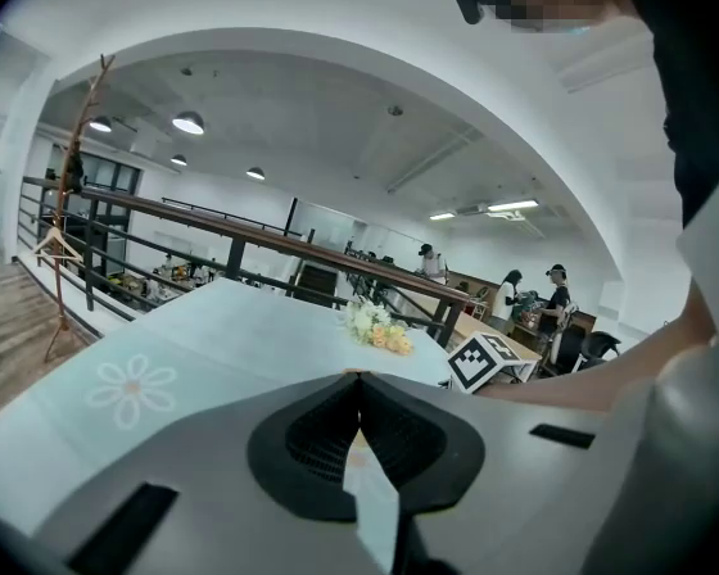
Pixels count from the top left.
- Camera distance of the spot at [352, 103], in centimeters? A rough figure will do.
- 262 cm
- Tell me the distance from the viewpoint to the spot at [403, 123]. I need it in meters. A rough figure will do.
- 2.84 m
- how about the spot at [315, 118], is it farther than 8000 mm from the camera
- no
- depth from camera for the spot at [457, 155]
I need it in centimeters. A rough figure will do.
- 307 cm
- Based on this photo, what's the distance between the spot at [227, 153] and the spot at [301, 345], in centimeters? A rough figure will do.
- 713 cm
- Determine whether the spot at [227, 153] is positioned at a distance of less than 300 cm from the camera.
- no
